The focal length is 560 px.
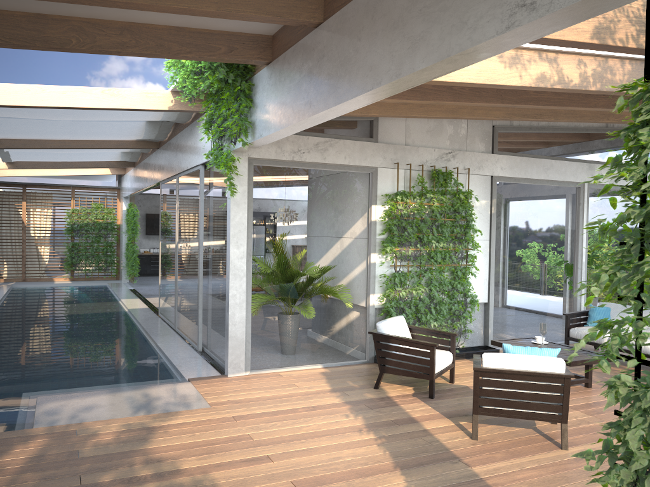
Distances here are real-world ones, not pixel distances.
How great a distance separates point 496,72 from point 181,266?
6.05 m

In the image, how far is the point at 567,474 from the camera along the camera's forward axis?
13.8 feet

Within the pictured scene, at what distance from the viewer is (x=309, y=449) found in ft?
15.0

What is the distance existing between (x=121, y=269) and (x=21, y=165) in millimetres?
5078

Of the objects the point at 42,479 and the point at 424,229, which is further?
the point at 424,229

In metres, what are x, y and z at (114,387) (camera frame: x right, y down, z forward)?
(-2.44, 1.68, 6.54)

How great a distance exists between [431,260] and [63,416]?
15.9 feet

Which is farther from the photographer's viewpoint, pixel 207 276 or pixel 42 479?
pixel 207 276

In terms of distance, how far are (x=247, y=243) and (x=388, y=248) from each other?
1871 millimetres

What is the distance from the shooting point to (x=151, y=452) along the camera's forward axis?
14.6ft

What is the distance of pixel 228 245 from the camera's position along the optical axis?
680 cm

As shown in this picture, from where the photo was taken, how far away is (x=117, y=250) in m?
19.0

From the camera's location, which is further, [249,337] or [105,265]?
[105,265]

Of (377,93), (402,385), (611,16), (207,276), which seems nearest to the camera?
(377,93)

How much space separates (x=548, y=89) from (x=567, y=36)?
190 cm

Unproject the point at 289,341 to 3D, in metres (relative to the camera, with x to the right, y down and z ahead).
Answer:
(-0.46, 1.25, 7.15)

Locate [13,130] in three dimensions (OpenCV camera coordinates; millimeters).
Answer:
(-5248, -1899, 9488)

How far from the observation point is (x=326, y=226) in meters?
7.33

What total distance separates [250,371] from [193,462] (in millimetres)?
2633

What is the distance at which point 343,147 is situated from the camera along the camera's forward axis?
734 cm

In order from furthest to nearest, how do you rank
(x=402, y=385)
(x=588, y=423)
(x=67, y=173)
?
(x=67, y=173)
(x=402, y=385)
(x=588, y=423)

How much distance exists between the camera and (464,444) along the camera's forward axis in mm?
4745

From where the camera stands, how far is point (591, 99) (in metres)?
7.32
